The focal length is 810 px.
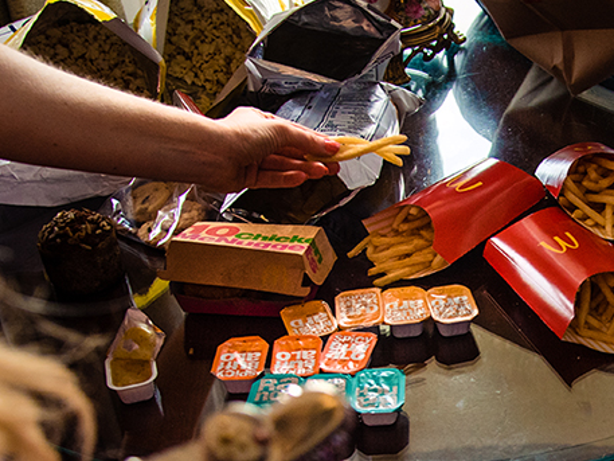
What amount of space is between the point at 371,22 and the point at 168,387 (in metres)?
0.86

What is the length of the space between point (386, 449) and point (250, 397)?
20 cm

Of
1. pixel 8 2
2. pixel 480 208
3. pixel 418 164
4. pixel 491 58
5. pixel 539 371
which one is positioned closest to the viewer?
pixel 539 371

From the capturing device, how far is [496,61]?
188cm

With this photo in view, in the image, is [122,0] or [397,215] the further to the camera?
[122,0]

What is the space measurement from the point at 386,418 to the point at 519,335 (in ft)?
0.81

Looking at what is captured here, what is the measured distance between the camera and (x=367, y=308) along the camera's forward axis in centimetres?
119

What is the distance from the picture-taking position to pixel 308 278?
50.2 inches

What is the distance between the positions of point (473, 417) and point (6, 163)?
911mm

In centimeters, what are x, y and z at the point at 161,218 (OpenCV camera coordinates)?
(-24, -2, 143)

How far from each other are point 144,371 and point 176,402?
0.23ft

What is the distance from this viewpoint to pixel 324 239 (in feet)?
4.23

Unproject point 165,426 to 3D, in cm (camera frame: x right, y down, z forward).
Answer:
(-18, 26, 107)

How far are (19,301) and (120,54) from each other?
0.62m

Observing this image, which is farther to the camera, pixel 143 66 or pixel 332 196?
pixel 143 66

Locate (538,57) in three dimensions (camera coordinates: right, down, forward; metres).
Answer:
(0.48, -0.36, 1.65)

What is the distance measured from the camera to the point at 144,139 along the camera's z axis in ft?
4.16

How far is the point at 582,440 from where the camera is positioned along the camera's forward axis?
0.94 meters

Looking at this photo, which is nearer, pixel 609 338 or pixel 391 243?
pixel 609 338

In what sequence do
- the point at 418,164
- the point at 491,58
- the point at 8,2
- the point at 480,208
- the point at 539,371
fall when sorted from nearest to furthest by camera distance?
the point at 539,371, the point at 480,208, the point at 418,164, the point at 491,58, the point at 8,2

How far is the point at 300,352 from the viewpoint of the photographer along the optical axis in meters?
1.13

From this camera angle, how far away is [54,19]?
169 cm

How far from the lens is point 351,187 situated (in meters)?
1.42
